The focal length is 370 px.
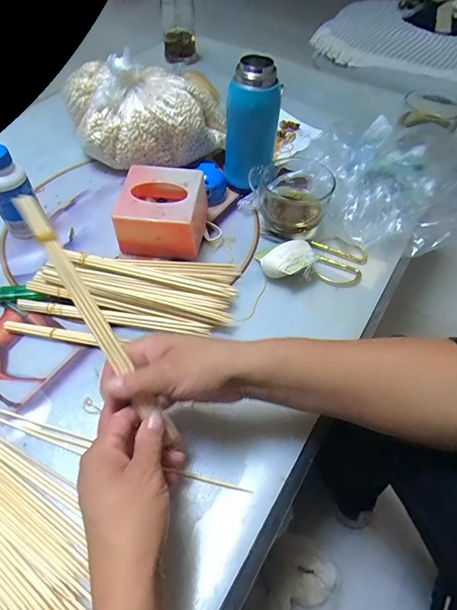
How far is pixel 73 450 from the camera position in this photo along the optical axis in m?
0.38

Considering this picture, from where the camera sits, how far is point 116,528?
242mm

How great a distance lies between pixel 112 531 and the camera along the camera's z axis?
0.791ft

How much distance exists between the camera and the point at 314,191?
634 millimetres

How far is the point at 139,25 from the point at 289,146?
614 millimetres

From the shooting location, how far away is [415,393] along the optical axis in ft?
0.99

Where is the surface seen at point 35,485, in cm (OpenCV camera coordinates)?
(-18.8, 17.5, 36.3)

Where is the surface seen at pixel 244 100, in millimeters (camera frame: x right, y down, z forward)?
(23, -301, 549)

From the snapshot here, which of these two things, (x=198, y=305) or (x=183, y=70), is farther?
(x=183, y=70)

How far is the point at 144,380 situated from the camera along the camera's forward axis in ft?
1.01

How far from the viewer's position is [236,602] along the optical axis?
317 mm

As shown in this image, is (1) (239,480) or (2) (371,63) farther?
(2) (371,63)

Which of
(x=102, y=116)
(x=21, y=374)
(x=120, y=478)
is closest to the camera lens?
(x=120, y=478)

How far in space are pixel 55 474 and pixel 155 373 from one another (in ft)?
0.57

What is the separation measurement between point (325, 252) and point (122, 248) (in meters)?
0.30

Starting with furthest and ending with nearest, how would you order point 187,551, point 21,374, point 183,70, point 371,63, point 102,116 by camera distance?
point 371,63 > point 183,70 > point 102,116 > point 21,374 > point 187,551

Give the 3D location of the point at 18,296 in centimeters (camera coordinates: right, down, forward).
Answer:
(-27.5, -1.1, 49.0)

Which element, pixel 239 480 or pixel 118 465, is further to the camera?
pixel 239 480

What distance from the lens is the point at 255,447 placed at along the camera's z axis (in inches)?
15.39

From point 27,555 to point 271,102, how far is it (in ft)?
2.00

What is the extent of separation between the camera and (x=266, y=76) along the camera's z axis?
532 mm

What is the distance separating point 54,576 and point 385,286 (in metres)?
0.51

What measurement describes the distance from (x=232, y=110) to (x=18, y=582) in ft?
2.01
